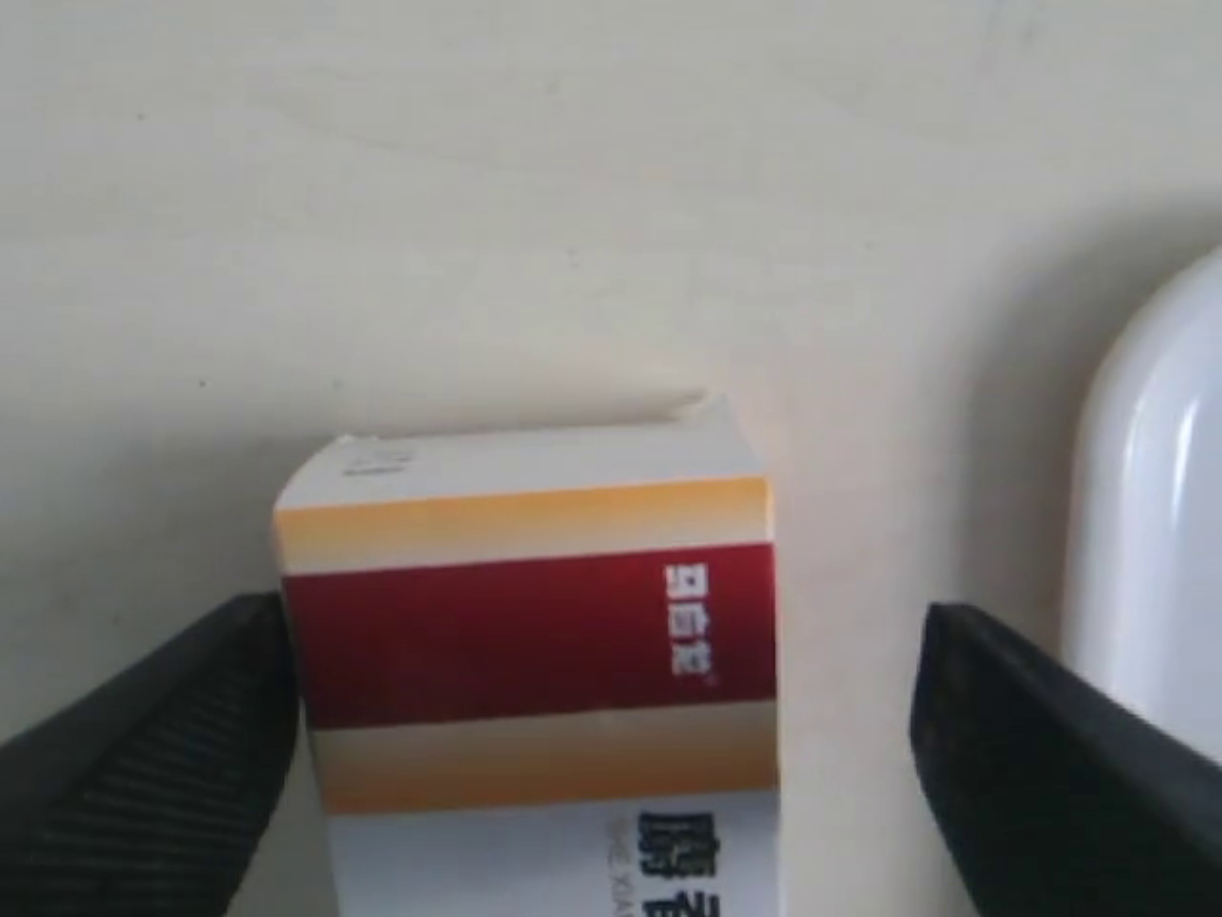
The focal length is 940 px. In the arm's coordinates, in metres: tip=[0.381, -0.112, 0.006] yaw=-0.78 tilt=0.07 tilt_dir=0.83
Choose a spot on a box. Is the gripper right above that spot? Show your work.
Box: at (531, 612)
Spot straight below the gripper: (620, 666)
Offset right in the image ~ -0.011 m
Offset up in the image ~ 0.012 m
Image right, in the arm's axes = (cos(yaw), sin(yaw)) = (cos(-0.78), sin(-0.78)) = (0.711, -0.703)
Image up, in the arm's axes = (-sin(yaw), cos(yaw)) = (0.703, 0.711)
Move = offset right * image right + offset up * image up = -0.011 * (0.711, -0.703) + 0.012 * (0.703, 0.711) = (0.001, 0.016) m
Target = tip + move = (0.381, -0.112) + (0.001, 0.016) = (0.382, -0.096) m
Distance to move = sqrt(0.001**2 + 0.016**2) = 0.016 m
Lined up (within 0.02 m)? 0.016 < 0.02, so yes
